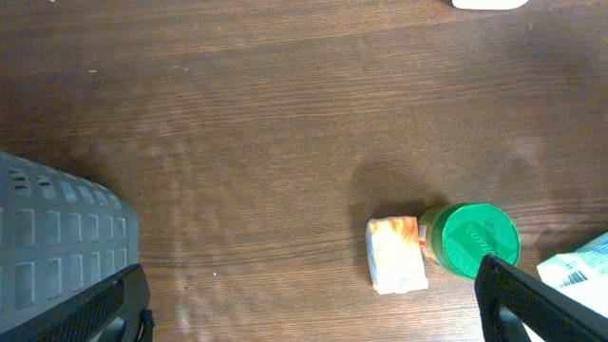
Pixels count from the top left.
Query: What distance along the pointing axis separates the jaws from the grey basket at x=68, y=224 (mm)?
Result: Looks like 126 mm.
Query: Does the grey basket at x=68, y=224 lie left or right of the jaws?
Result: I'm going with left.
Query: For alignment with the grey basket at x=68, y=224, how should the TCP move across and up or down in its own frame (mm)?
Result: Shift 185 mm left and 71 mm down.
